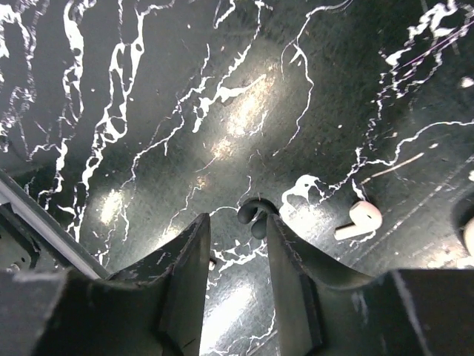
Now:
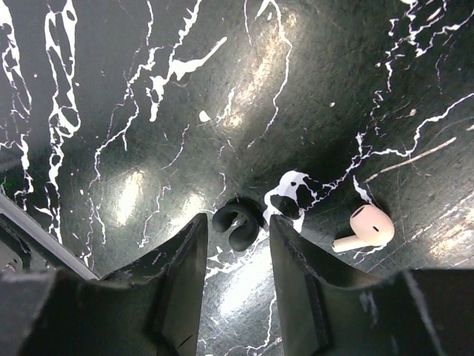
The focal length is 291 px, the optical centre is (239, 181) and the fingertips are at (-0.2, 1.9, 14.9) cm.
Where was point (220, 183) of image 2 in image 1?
[246, 184]
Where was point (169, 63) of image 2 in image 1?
[217, 89]
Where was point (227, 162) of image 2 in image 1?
[254, 167]
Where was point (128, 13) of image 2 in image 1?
[189, 50]
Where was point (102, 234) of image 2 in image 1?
[124, 232]
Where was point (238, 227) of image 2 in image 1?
[258, 220]
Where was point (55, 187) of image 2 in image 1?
[86, 187]
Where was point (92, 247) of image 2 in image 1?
[111, 244]
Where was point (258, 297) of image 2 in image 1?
[267, 285]
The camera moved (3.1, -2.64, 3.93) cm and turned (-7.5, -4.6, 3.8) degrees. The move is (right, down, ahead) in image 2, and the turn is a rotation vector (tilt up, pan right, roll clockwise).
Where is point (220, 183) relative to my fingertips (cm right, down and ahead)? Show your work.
In image 1: (246, 184)
Lens distortion: small
Corrected for the turn = (246, 184) rotated by (7.5, 4.6, -3.8) degrees = (269, 144)
Parallax in x = 269 - 220 = 49 px
Pixels from centre = 269 - 239 = 30 px
Depth = (focal length × move right - pixels from centre × move ahead) / parallax = (291 × 3.1 - 30 × 3.93) / 49 = (902.1 - 117.9) / 49 = 784.2 / 49 = 16.0 cm
Right of the camera = (x - centre x) × depth / focal length = (220 - 239) × 16.0 / 291 = -1.0 cm
Down from the camera = (y - centre y) × depth / focal length = (183 - 181) × 16.0 / 291 = 0.1 cm
Offset = (right, down, depth) - fingertips = (-1.0, 0.1, 16.0) - (-0.2, 1.9, 14.9) = (-0.8, -1.8, 1.1) cm
Between the fingers? no
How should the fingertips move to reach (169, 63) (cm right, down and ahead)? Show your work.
In image 1: (217, 89)
Lens distortion: small
Corrected for the turn = (217, 89) rotated by (7.5, 4.6, -3.8) degrees = (232, 46)
Parallax in x = 232 - 169 = 63 px
Pixels from centre = 232 - 239 = -7 px
Depth = (focal length × move right - pixels from centre × move ahead) / parallax = (291 × 3.1 - (-7) × 3.93) / 63 = (902.1 - (-27.51)) / 63 = 929.61 / 63 = 14.8 cm
Right of the camera = (x - centre x) × depth / focal length = (169 - 239) × 14.8 / 291 = -3.6 cm
Down from the camera = (y - centre y) × depth / focal length = (63 - 181) × 14.8 / 291 = -6.0 cm
Offset = (right, down, depth) - fingertips = (-3.6, -6.0, 14.8) - (-0.2, 1.9, 14.9) = (-3.4, -7.9, -0.1) cm
Between the fingers? no
